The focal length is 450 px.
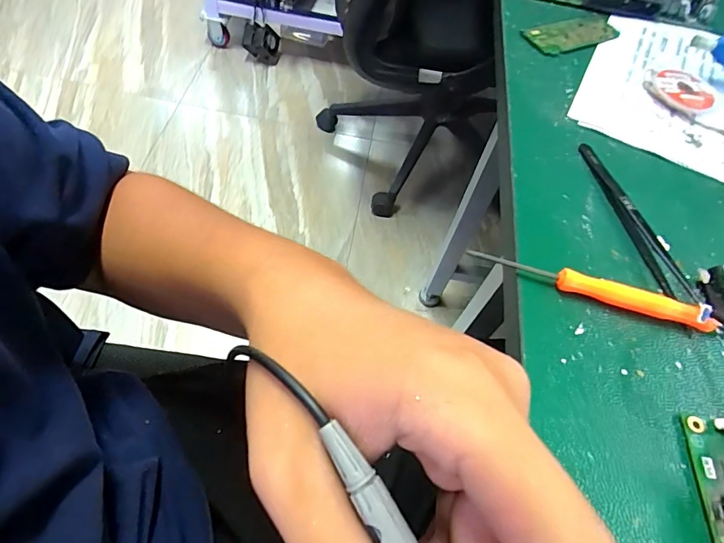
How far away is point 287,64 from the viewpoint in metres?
1.563

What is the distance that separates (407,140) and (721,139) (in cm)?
115.8

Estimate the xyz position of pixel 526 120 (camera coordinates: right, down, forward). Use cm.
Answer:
(11.3, -10.4, 30.7)

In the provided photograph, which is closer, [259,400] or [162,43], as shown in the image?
[259,400]

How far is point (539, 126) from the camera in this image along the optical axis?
30.4cm

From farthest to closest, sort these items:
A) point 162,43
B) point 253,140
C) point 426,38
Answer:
point 162,43
point 253,140
point 426,38

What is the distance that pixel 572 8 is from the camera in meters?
0.403

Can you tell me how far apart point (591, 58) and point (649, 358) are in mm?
262

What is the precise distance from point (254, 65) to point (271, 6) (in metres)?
0.206

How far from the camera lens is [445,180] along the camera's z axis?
147.0 centimetres

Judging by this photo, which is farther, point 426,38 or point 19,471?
point 426,38

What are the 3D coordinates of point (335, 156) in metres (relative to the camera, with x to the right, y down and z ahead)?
(-0.084, -0.360, 1.397)

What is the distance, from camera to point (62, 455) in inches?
9.89

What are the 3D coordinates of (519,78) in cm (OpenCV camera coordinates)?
(11.8, -14.4, 33.2)

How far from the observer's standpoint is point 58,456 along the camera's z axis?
0.249 meters

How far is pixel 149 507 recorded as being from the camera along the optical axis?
28.5 centimetres

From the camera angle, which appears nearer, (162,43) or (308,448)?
(308,448)

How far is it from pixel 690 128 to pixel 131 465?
45.7 cm

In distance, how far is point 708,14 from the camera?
412 millimetres

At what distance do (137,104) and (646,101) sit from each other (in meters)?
1.567

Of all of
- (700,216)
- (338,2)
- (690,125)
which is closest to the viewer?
(700,216)

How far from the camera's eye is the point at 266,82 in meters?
1.553

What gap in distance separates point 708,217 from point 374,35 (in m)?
0.746
